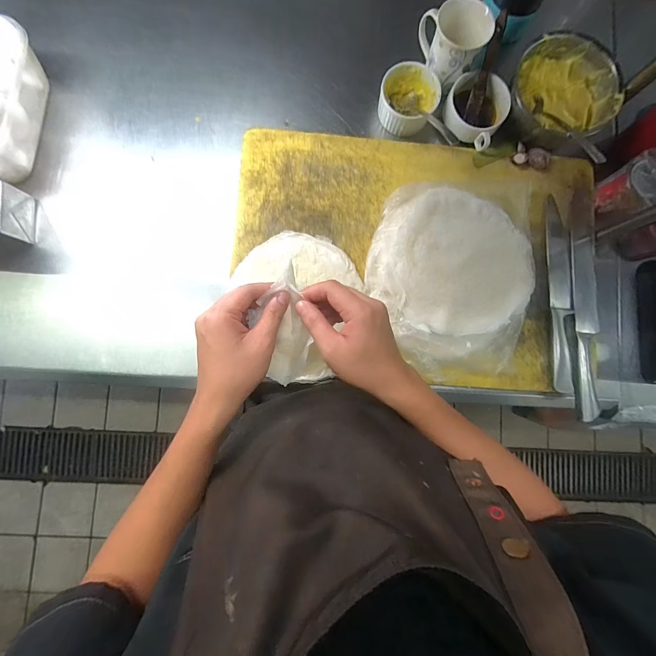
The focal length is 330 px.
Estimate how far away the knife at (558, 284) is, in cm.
53.2
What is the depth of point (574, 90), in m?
0.52
